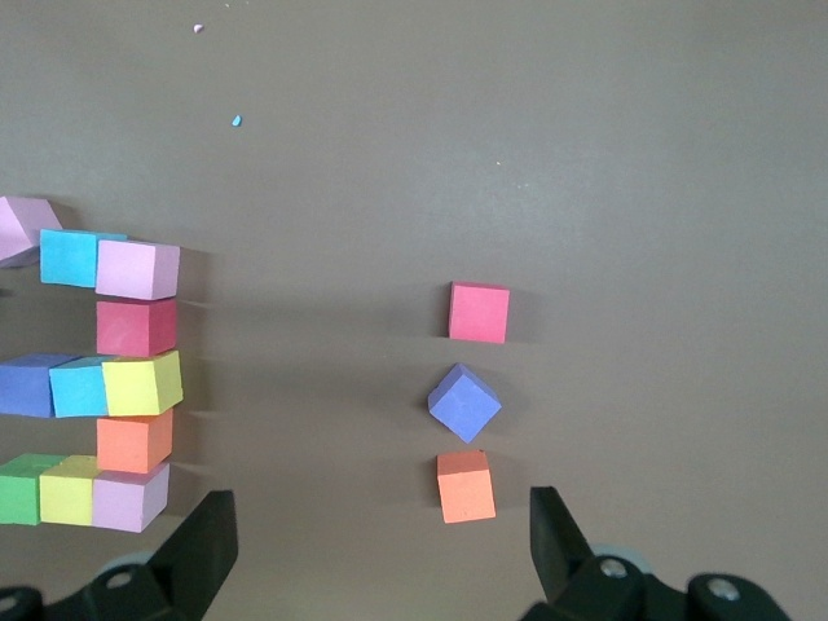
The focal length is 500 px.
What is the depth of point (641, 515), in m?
0.631
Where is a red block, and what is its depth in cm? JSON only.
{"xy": [136, 329], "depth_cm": 54.6}
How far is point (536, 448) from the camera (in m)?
0.622
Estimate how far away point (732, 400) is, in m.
0.607
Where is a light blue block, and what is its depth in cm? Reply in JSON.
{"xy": [67, 251], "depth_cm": 53.9}
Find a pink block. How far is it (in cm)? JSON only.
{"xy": [479, 316], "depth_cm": 54.1}
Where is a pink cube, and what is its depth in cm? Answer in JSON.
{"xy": [23, 216], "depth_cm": 54.5}
